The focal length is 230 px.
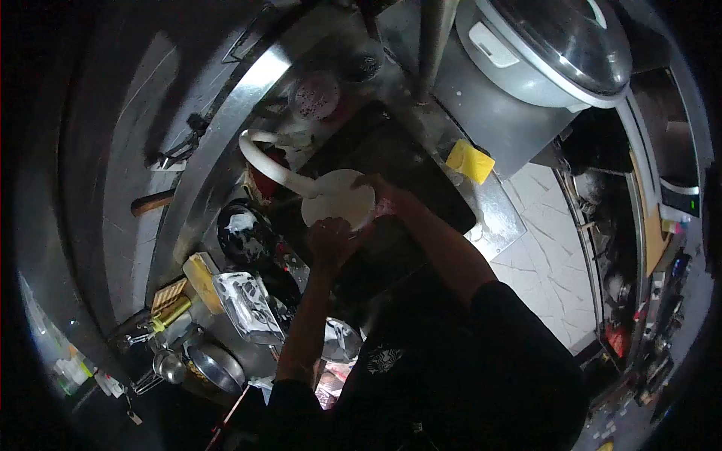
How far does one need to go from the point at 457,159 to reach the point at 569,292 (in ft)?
6.928

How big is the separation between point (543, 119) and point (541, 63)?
0.301 m

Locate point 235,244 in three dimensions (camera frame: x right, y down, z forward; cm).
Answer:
(-41.7, 7.7, 63.5)

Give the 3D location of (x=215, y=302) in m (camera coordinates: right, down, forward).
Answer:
(-0.630, 0.336, 0.751)

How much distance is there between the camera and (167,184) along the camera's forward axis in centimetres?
39.5

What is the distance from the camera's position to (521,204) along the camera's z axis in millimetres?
1299

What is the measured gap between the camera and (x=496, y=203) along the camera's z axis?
0.518m

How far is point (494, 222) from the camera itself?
0.533 m

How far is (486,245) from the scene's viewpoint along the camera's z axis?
0.558 metres

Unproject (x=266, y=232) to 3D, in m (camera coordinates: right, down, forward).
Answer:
(-0.306, 0.037, 0.643)

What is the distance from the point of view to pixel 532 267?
1.419m

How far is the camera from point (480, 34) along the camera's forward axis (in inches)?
9.96

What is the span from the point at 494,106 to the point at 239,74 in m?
0.569

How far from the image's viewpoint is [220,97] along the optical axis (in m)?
0.345

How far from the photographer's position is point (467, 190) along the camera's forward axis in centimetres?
52.0

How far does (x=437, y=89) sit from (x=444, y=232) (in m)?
0.333
